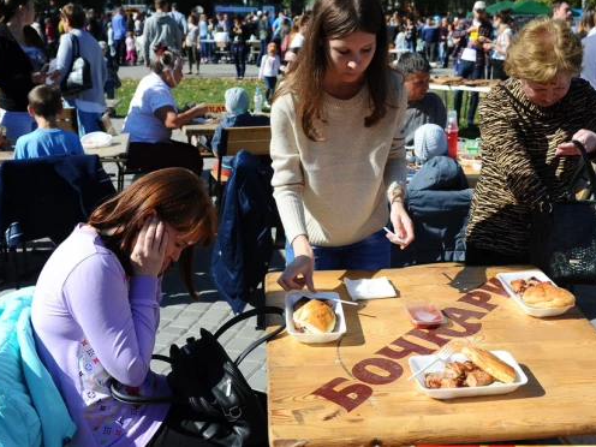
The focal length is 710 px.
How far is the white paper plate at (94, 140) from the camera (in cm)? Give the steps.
Endpoints: (80, 141), (112, 138)
Physical size ≈ 26.6 cm
Size in the image = √((112 − 80)² + (141 − 138)²) = 32 px
Distance from the camera = focal length × physical size / size in the image = 710 × 26.6 / 32 = 590.2 cm
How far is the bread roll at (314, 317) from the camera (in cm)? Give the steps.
Endpoints: (292, 317), (336, 317)
Physical size ≈ 14.1 cm
Size in the image = 336 − 292 = 44 px
Distance from the camera = focal length × physical size / size in the image = 710 × 14.1 / 44 = 227.5 cm
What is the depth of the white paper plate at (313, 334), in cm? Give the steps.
Endpoints: (284, 317), (344, 317)
Physical size ≈ 19.7 cm
Size in the image = 344 − 284 = 60 px
Distance from the camera = focal length × physical size / size in the image = 710 × 19.7 / 60 = 233.1 cm
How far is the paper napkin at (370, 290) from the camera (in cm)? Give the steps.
Endpoints: (346, 289), (394, 287)
Physical size ≈ 17.7 cm
Size in the image = √((394 − 346)² + (289 − 287)²) = 48 px
Distance from the camera = focal length × physical size / size in the image = 710 × 17.7 / 48 = 261.8 cm
